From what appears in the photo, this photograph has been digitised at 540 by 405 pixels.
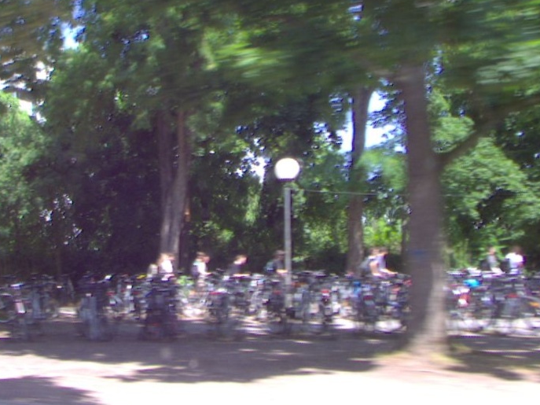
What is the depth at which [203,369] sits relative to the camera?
981 centimetres

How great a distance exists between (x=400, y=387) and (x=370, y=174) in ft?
66.5

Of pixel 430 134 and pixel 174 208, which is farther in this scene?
pixel 174 208

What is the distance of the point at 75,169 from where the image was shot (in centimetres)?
2759

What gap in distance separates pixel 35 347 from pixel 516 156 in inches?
1138

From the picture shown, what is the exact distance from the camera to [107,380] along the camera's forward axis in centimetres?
915

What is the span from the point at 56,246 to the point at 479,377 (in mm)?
23222

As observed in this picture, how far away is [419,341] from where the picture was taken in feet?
32.5

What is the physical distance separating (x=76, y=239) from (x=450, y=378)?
29069 millimetres

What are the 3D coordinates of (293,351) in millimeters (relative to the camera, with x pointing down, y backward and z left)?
(2182, -11815, -334)

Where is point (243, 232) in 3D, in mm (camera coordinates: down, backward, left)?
(1488, -39966, 1436)

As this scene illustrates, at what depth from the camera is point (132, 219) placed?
2895 centimetres

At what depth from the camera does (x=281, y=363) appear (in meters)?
10.1

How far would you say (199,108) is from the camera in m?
11.1

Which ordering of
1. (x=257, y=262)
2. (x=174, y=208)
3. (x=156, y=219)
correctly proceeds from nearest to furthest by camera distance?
1. (x=174, y=208)
2. (x=156, y=219)
3. (x=257, y=262)

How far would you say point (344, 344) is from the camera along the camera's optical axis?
43.0ft

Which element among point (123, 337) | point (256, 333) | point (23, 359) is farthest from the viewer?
point (256, 333)

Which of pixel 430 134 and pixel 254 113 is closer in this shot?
pixel 430 134

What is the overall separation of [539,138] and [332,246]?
1006 centimetres

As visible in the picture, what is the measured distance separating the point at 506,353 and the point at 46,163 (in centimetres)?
1953

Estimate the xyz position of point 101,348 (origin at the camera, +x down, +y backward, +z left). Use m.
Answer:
(2.27, -12.20, 2.73)

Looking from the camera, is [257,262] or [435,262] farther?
[257,262]

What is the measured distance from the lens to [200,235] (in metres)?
40.1
